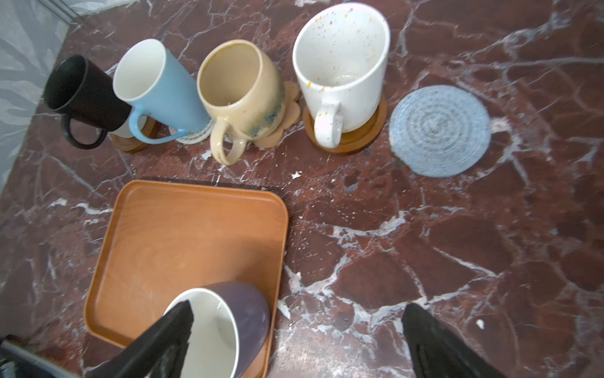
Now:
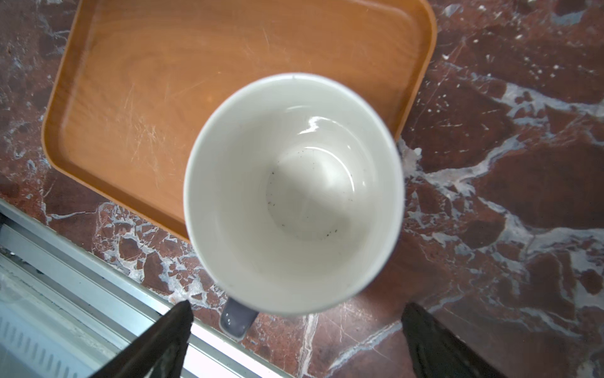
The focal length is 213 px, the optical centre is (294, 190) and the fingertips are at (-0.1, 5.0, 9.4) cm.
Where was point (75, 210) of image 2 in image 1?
[103, 360]
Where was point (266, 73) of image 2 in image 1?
[211, 245]
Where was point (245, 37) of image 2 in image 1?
[198, 225]
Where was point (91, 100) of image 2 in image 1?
[113, 280]
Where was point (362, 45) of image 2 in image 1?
[257, 219]
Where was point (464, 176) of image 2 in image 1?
[326, 284]
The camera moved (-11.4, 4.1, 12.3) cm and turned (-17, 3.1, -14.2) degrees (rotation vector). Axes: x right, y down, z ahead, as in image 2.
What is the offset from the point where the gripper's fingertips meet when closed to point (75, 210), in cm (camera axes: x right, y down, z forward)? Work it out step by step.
Match in image 1: (103, 360)
Lens distortion: small, but non-square pixels can throw off triangulation
Estimated depth ~ 21.7 cm
Right of the camera ~ -22.2 cm
Down from the camera ~ 1.9 cm
From the fingertips = (right, down, depth) - fingertips = (-22.2, 1.9, 21.7) - (-0.1, 5.0, 9.4) = (-22.1, -3.1, 12.3) cm
If I closed now, would that point be between the fingertips? no
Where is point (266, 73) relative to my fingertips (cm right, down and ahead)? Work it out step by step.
Match in image 1: (211, 245)
Lens distortion: small, but non-square pixels can throw off triangulation
Estimated depth ~ 17.6 cm
Right of the camera ~ -2.3 cm
Down from the camera ~ -9.0 cm
From the fingertips = (right, down, depth) - fingertips = (-2.3, -9.0, 17.6) - (-0.1, 5.0, 9.4) = (-2.2, -14.0, 8.2) cm
If I closed now, would that point be between the fingertips? no
